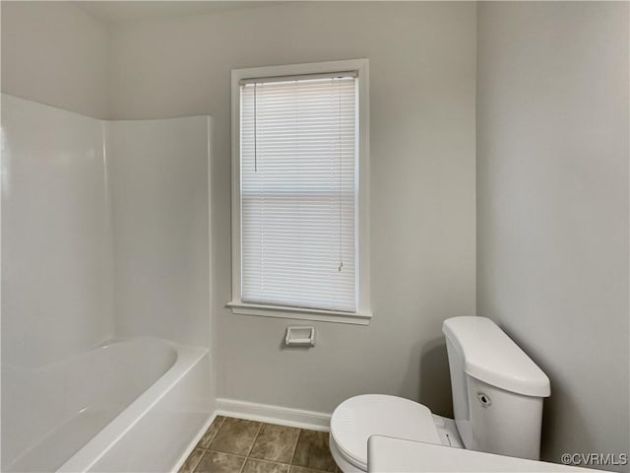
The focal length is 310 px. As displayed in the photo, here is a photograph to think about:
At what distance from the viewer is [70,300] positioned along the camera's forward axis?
1.86 meters

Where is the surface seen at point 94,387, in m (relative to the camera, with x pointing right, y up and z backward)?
(-1.35, -0.92, -1.91)

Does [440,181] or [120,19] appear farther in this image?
[120,19]

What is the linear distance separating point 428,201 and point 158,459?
1.88 metres

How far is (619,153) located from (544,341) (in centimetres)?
64

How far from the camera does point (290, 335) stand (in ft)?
6.26

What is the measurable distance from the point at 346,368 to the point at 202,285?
1.04m

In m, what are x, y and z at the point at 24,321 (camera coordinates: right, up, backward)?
(-1.47, -0.43, -1.58)

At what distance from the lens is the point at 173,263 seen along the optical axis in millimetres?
2033

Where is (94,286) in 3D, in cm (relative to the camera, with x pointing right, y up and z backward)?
(-143, -32, -203)

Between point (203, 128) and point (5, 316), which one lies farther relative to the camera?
point (203, 128)

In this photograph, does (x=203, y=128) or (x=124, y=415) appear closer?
(x=124, y=415)

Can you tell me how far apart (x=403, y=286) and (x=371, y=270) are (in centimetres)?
20

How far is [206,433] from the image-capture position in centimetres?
188

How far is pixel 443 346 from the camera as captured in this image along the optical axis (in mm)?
1787

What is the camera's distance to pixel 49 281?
5.67ft

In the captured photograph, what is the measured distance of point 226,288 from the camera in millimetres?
2021

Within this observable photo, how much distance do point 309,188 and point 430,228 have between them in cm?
73

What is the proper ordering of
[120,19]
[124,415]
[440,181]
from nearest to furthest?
[124,415]
[440,181]
[120,19]

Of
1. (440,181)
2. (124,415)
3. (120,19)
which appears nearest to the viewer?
(124,415)

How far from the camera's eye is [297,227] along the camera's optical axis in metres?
1.92

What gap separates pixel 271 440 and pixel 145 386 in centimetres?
86

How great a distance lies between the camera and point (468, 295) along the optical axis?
5.73 feet
